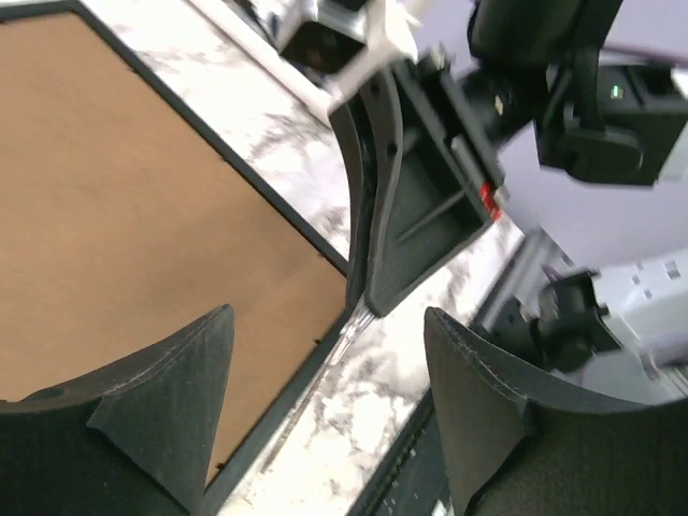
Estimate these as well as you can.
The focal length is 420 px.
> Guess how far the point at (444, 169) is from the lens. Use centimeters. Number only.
21.7
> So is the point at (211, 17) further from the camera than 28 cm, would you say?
yes
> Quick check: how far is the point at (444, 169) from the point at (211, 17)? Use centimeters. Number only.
47.4
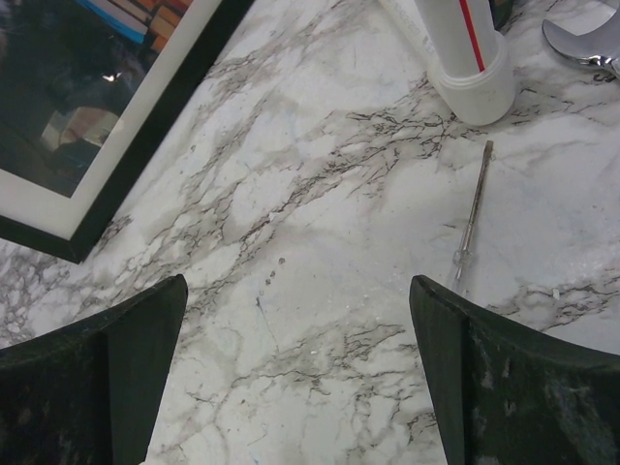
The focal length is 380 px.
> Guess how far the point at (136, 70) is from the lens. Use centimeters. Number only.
36.3
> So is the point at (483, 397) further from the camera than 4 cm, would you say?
yes
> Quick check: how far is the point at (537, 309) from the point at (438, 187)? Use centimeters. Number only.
8.5
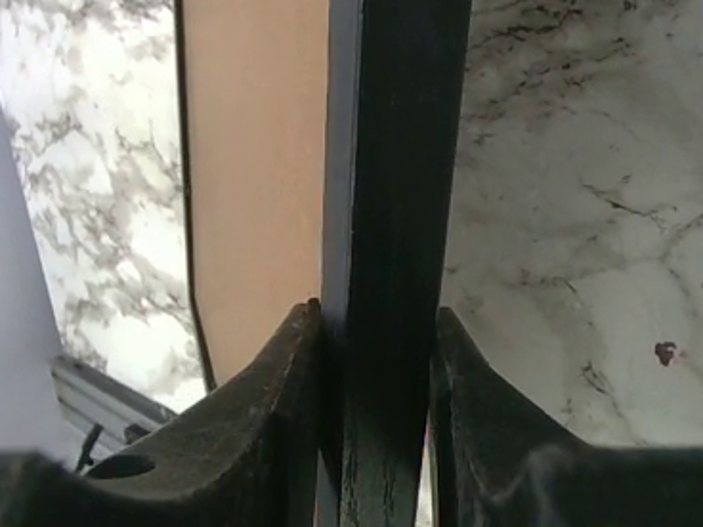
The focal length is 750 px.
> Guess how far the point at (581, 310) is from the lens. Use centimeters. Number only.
26.9
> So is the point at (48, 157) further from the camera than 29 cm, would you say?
yes
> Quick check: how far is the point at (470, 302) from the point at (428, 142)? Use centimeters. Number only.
21.0
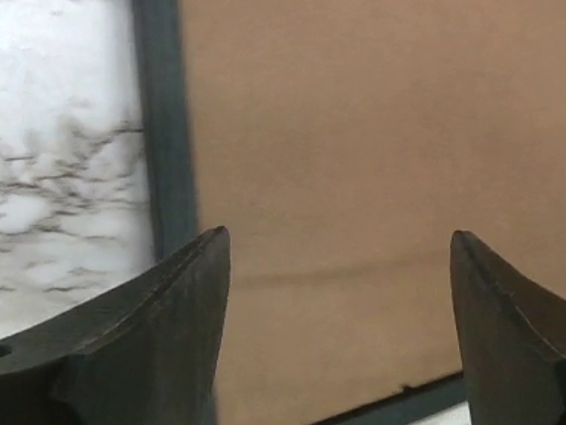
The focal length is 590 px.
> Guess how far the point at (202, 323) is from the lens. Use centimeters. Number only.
12.8
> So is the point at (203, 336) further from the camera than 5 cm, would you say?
yes
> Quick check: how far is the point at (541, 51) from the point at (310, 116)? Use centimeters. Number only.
13.7
